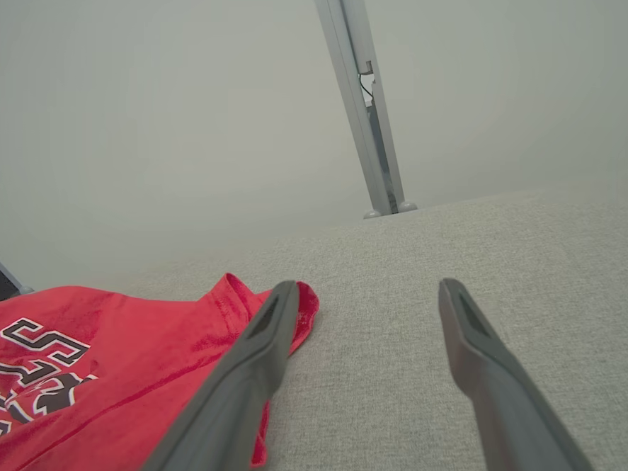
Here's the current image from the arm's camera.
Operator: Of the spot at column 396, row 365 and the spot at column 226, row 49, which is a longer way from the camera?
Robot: spot at column 226, row 49
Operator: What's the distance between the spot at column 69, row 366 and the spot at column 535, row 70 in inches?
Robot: 28.0
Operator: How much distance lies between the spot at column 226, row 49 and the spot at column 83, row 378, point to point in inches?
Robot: 21.0
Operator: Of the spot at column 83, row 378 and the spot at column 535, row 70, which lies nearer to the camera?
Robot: spot at column 83, row 378
